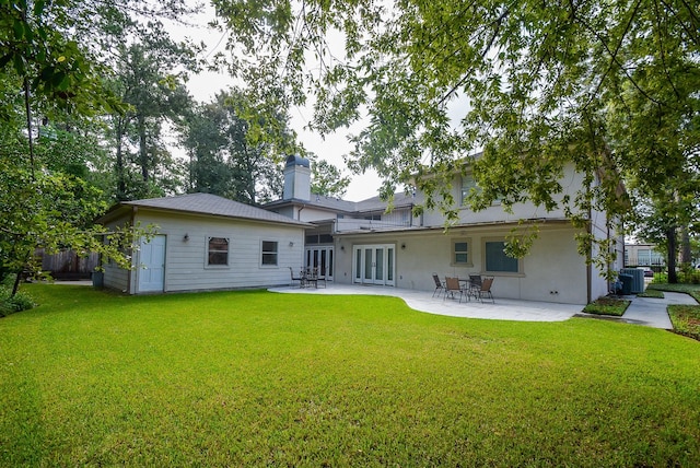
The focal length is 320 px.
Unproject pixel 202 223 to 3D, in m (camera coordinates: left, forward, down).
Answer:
(5.86, 12.62, -0.41)

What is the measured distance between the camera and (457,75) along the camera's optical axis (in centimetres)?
422

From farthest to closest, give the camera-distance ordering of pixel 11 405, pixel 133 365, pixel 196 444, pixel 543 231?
pixel 543 231
pixel 133 365
pixel 11 405
pixel 196 444

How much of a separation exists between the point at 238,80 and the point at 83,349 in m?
4.73

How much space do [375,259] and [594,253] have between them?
9.18 metres

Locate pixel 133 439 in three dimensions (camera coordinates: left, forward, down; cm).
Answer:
(178, 261, 169)

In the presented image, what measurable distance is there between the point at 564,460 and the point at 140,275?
493 inches

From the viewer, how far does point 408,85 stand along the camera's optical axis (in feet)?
14.5

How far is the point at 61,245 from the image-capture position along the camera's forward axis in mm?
2838

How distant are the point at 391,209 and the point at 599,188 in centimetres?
283

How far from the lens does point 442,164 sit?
4.55 meters

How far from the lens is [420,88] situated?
4.58m

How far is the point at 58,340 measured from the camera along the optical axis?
17.3 ft

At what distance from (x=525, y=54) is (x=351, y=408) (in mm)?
5048

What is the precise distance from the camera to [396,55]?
14.8ft

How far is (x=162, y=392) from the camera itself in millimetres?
3436

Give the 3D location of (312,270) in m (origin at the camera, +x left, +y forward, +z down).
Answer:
(1.81, 15.18, 1.76)

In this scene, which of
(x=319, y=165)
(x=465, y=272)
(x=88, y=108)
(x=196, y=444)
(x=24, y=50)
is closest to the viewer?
(x=24, y=50)

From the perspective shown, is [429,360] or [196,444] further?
[429,360]

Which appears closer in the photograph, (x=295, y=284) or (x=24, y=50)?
(x=24, y=50)

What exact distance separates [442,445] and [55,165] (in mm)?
17434

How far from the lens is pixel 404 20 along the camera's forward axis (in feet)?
14.6
